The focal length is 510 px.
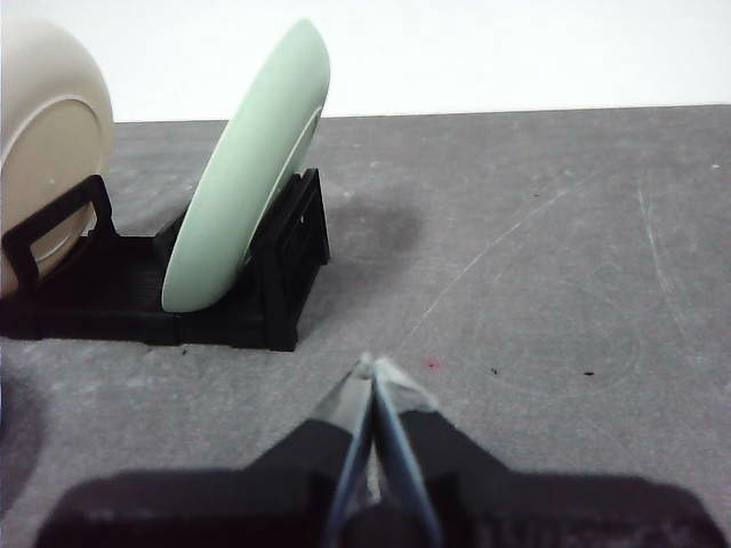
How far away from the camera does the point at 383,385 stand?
0.368ft

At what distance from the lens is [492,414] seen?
0.277 m

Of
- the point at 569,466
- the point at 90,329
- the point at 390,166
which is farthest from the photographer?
the point at 390,166

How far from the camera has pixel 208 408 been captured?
0.294 metres

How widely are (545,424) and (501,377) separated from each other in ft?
0.125

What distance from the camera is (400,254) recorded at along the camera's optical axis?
423 mm

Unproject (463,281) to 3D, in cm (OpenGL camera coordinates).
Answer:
(6.6, -0.7, -38.5)

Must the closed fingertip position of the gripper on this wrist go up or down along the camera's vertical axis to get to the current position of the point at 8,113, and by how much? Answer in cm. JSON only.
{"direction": "up", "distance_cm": 11.5}

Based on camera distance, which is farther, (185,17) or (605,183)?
(185,17)

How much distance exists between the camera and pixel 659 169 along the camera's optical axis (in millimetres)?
533

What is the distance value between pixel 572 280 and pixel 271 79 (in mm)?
253

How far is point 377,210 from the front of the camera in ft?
1.621

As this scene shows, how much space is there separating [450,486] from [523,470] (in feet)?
0.679

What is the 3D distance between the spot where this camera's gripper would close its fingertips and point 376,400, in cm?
2.3

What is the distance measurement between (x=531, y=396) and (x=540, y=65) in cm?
56.1

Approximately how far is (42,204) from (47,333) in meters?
0.089

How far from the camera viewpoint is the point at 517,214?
46.9 cm

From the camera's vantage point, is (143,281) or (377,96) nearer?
(143,281)

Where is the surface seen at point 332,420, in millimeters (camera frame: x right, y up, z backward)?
(-8, -27, -95)

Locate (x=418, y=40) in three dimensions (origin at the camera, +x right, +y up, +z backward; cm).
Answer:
(6.0, 31.5, -70.2)

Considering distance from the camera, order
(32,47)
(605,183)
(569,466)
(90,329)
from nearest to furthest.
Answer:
1. (569,466)
2. (32,47)
3. (90,329)
4. (605,183)

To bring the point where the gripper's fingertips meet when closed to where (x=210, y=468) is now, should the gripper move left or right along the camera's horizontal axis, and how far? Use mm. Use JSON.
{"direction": "left", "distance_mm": 82}

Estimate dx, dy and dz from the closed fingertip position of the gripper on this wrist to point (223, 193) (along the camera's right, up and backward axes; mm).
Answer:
(-71, 63, -109)

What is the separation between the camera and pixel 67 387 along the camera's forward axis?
0.315 metres

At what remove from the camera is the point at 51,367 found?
332 mm

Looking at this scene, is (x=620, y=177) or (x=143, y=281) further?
(x=620, y=177)

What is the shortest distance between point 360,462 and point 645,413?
223mm
